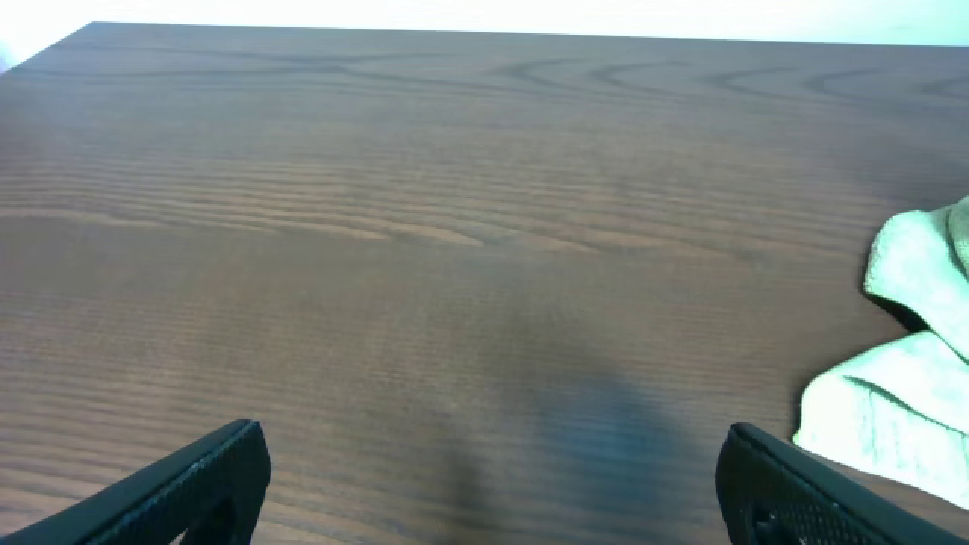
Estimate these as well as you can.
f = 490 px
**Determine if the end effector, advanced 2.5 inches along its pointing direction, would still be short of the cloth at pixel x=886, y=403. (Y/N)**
Y.

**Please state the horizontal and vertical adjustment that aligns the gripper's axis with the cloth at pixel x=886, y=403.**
Right: 19.7 centimeters; down: 9.1 centimeters.

